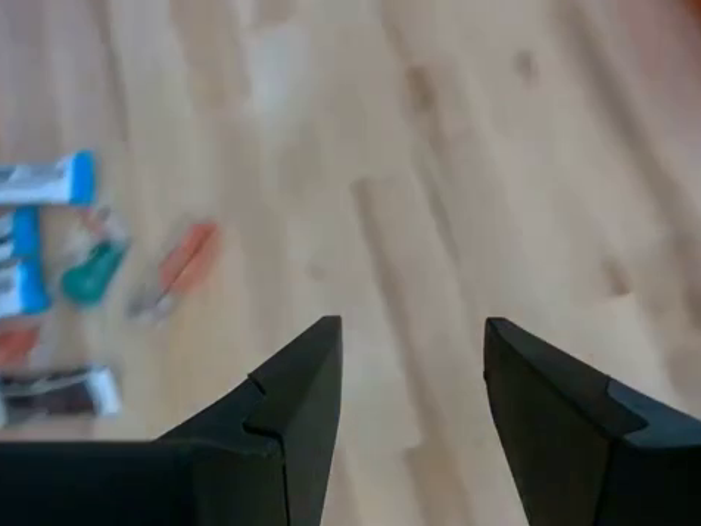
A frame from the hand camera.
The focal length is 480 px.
Question: Does aligning the hand with the dark mini bar at (50,395) involve moving right? Answer yes or no.
Answer: No.

Question: How far must the jaws travel forward to reach the level of the dark mini bar at (50,395) in cm?
Answer: 12.5

